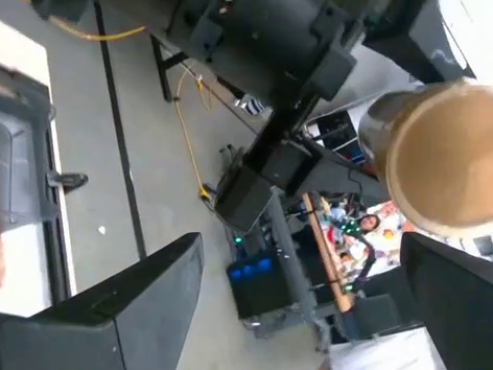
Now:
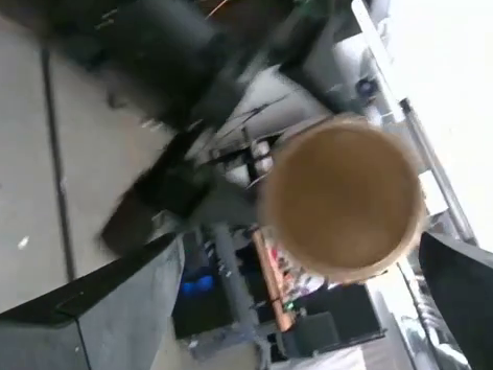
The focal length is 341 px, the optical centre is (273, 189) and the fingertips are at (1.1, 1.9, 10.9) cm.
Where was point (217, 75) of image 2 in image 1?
[329, 49]
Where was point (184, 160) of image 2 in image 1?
[293, 131]
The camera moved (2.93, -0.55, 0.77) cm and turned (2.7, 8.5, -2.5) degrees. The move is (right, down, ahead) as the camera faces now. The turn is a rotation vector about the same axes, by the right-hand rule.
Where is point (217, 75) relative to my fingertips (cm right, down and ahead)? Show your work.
Match in image 1: (329, 49)
Lens distortion: small
With the camera's turn undone = (329, 49) rotated by (-2.7, -8.5, 2.5) degrees = (283, 71)
Shift in x = 283 - 217 = 66 px
Pixels from centre = 283 - 273 = 10 px
Depth = (focal length * move right - pixels from centre * move ahead) / shift = (341 * 2.93 - 10 * 0.77) / 66 = (999.13 - 7.7) / 66 = 991.43 / 66 = 15.0 cm
Right of the camera = (x - centre x) * depth / focal length = (217 - 273) * 15.0 / 341 = -2.5 cm
Down from the camera = (y - centre y) * depth / focal length = (75 - 189) * 15.0 / 341 = -5.0 cm
Offset = (right, down, depth) - fingertips = (-2.5, -5.0, 15.0) - (1.1, 1.9, 10.9) = (-3.6, -6.9, 4.1) cm
Is that point where the fingertips would close? no
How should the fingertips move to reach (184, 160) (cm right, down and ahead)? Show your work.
Match in image 1: (293, 131)
Lens distortion: small
With the camera's turn undone = (293, 131) rotated by (-2.7, -8.5, 2.5) degrees = (245, 147)
Shift in x = 245 - 184 = 61 px
Pixels from centre = 245 - 273 = -28 px
Depth = (focal length * move right - pixels from centre * move ahead) / shift = (341 * 2.93 - (-28) * 0.77) / 61 = (999.13 - (-21.56)) / 61 = 1020.69 / 61 = 16.7 cm
Right of the camera = (x - centre x) * depth / focal length = (184 - 273) * 16.7 / 341 = -4.4 cm
Down from the camera = (y - centre y) * depth / focal length = (160 - 189) * 16.7 / 341 = -1.4 cm
Offset = (right, down, depth) - fingertips = (-4.4, -1.4, 16.7) - (1.1, 1.9, 10.9) = (-5.5, -3.3, 5.8) cm
Is that point where the fingertips would close? no
